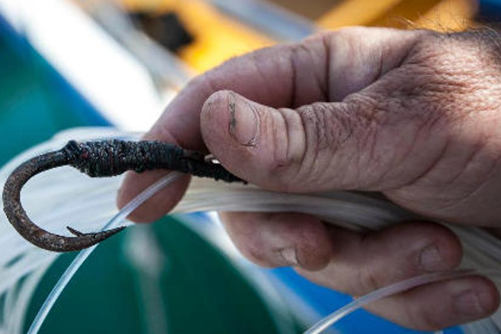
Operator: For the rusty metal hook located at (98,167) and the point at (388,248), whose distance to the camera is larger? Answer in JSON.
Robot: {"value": "point at (388,248)"}
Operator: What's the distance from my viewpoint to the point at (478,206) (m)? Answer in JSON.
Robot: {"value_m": 0.334}
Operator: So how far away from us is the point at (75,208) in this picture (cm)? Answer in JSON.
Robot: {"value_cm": 35.6}
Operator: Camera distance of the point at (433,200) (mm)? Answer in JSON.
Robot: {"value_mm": 337}
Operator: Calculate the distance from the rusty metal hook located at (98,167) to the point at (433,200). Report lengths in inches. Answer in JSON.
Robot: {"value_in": 4.7}
